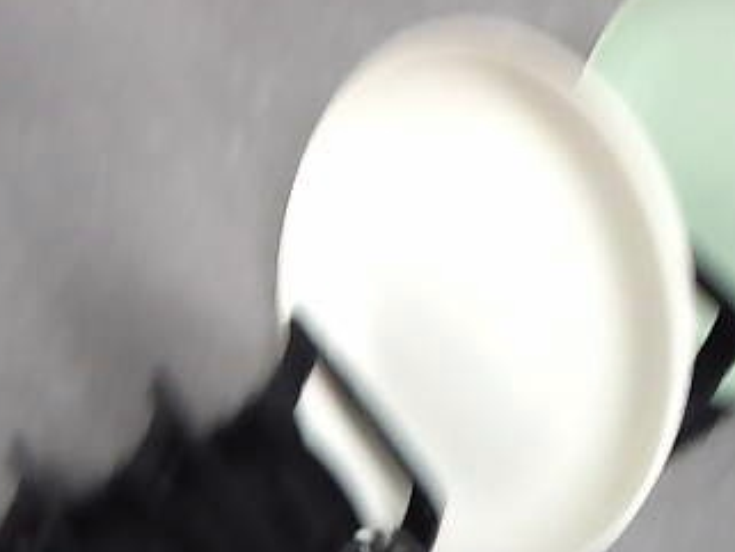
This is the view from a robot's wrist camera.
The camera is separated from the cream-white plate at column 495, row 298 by 39.7 cm.
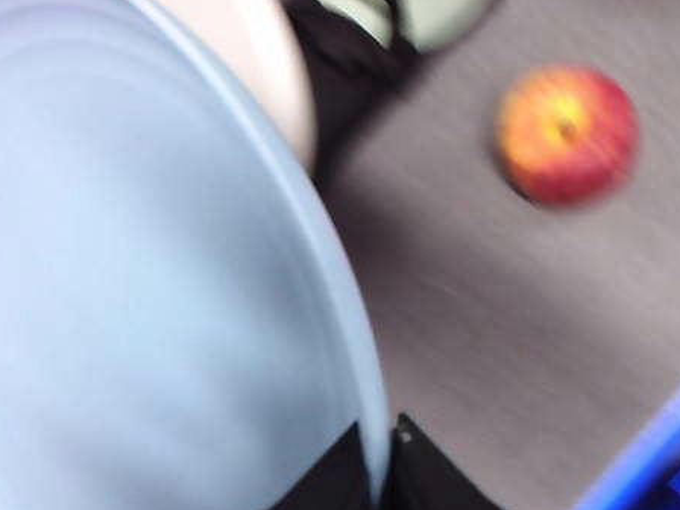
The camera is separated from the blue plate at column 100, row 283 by 17.5 cm.
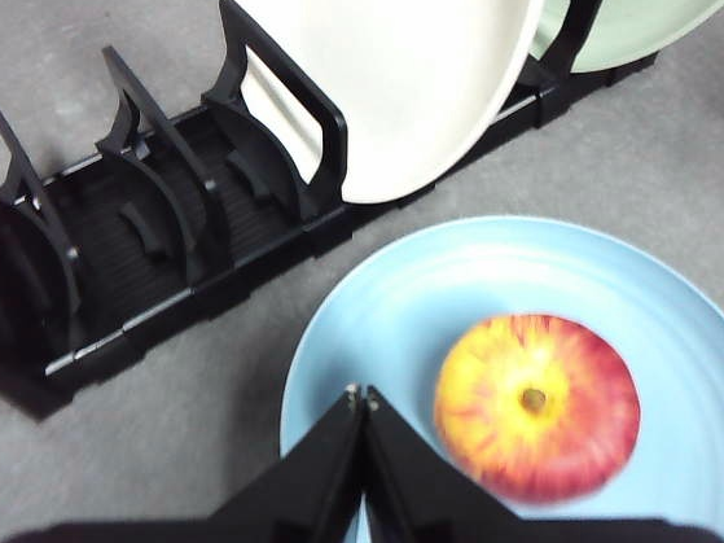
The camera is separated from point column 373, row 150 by 28.7 cm.
